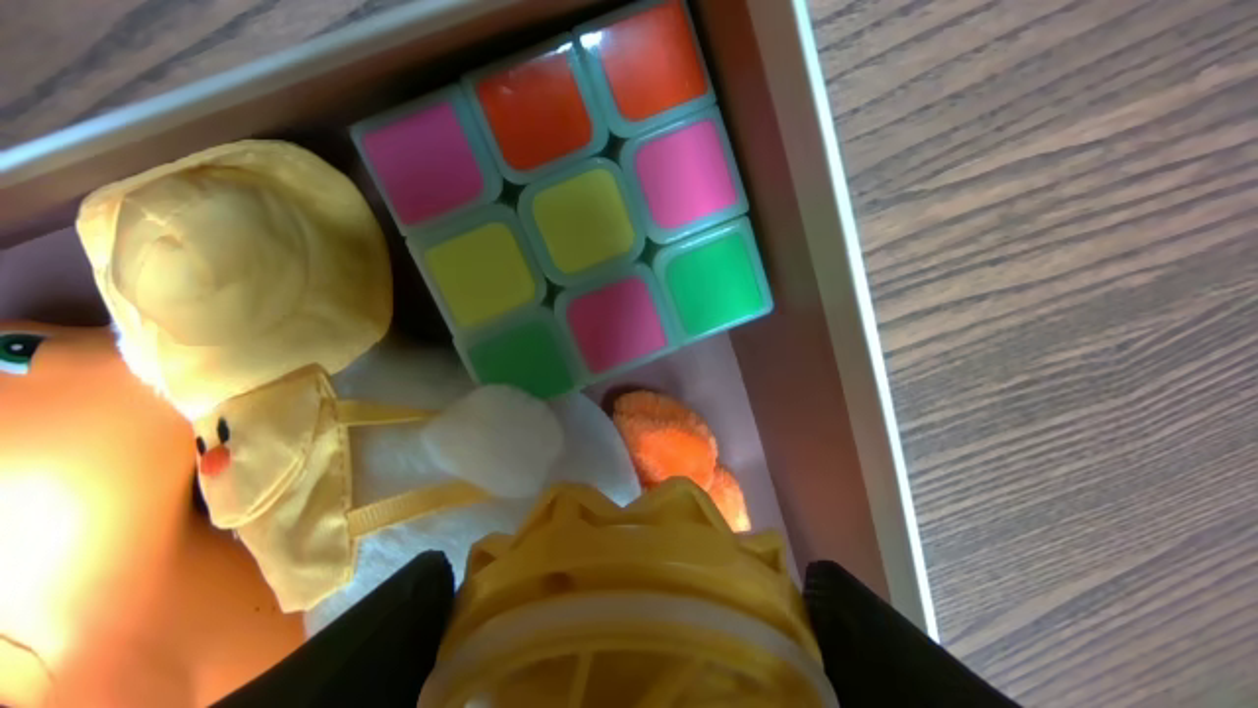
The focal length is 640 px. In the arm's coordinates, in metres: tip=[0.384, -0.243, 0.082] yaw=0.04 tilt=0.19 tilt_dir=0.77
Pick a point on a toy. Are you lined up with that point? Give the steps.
Toy: pixel (374, 461)
Going straight down, the gripper lands at: (603, 470)
Error right in the image ≈ -0.042 m
Error up in the image ≈ 0.006 m
Image right, in the arm's axes = (cos(yaw), sin(yaw)) = (cos(0.04), sin(0.04)) = (0.999, 0.040)
Image up, in the arm's axes = (-sin(yaw), cos(yaw)) = (-0.040, 0.999)
Move = error right × image right + error up × image up = -0.042 × (0.999, 0.040) + 0.006 × (-0.040, 0.999) = (-0.042, 0.004) m
Target = tip + move = (0.384, -0.243) + (-0.042, 0.004) = (0.342, -0.239) m
Distance to move = √((-0.042)² + 0.004²) = 0.042 m
Lined up (within 0.02 m)? 0.042 ≥ 0.02, so no
